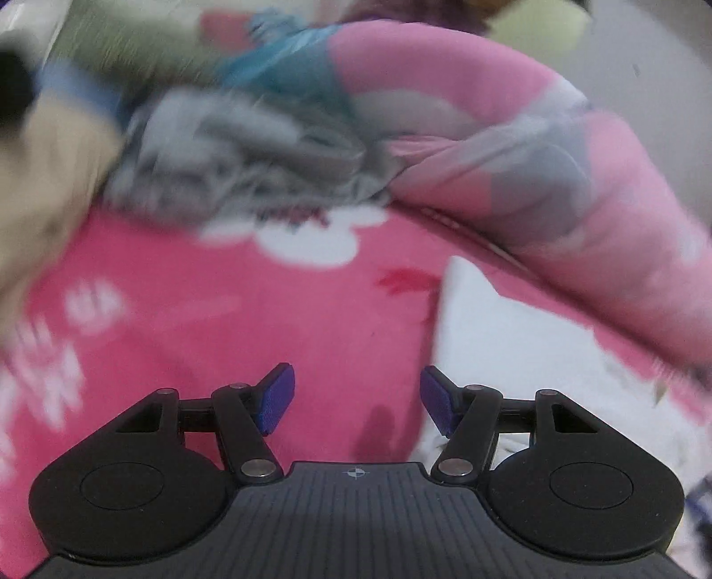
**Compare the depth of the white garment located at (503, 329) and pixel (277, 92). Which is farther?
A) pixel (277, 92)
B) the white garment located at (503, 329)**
A

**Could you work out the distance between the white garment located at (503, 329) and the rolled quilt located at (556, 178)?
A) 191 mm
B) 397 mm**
A

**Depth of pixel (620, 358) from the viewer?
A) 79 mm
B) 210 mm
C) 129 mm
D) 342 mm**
D

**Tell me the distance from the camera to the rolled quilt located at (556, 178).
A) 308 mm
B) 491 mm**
A

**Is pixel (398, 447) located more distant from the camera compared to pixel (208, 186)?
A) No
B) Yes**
A

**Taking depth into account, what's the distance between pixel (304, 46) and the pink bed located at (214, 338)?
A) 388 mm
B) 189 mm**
A

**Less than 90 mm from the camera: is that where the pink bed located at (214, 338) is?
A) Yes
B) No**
B

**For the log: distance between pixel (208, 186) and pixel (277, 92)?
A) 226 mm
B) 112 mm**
A

